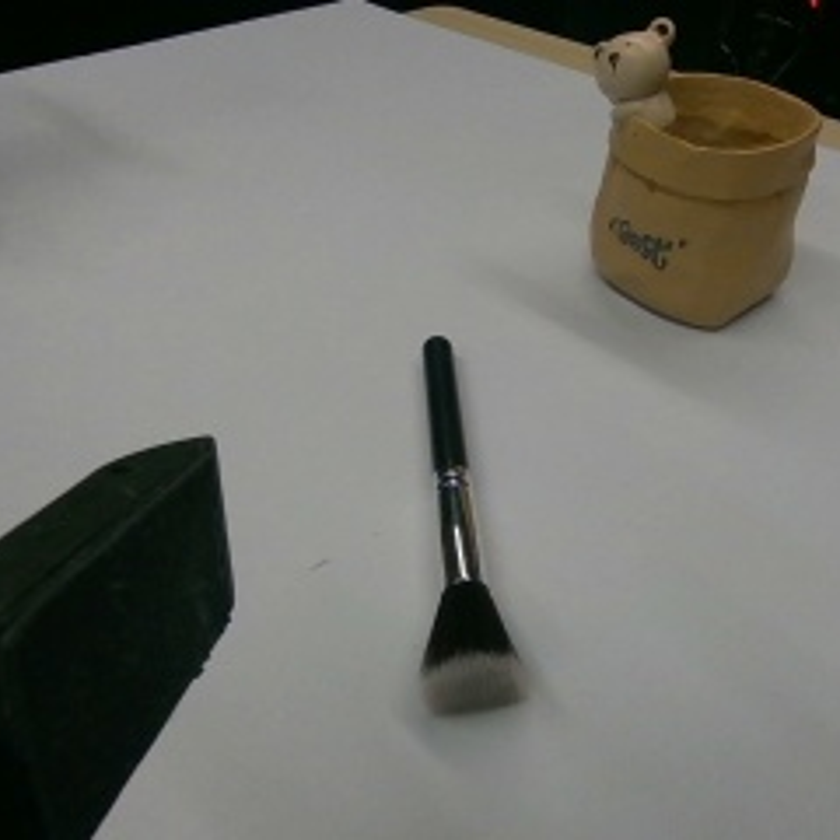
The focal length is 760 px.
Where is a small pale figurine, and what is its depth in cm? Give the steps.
Pixel: (631, 57)
Endpoints: (596, 73), (666, 73)
Size in pixels = 666 - 596 = 70 px
True size: about 2.5 cm
Depth = focal length * true size / size in pixels = 760 * 2.5 / 70 = 27.1 cm
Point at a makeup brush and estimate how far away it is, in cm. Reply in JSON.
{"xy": [474, 663], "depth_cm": 18.1}
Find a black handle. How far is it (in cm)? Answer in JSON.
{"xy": [446, 435], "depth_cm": 25.3}
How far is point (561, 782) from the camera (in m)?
0.179
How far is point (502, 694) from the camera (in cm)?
19.6
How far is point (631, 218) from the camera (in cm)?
29.9
